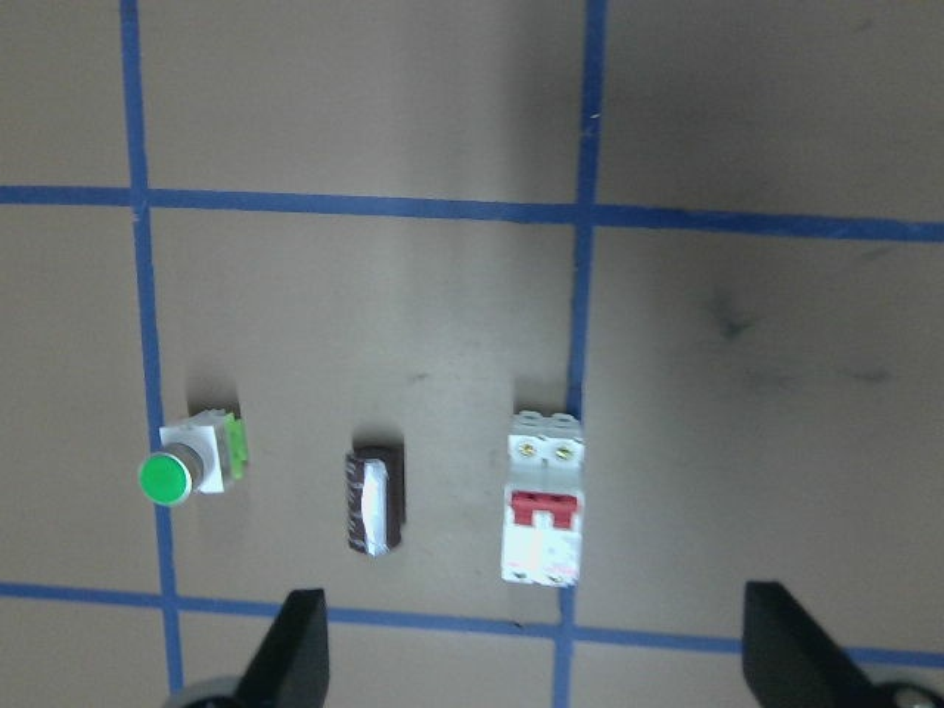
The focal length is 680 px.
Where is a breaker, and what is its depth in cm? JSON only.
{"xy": [542, 534], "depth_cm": 33.3}
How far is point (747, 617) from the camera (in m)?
0.145
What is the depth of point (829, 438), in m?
0.360
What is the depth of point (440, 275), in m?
0.361
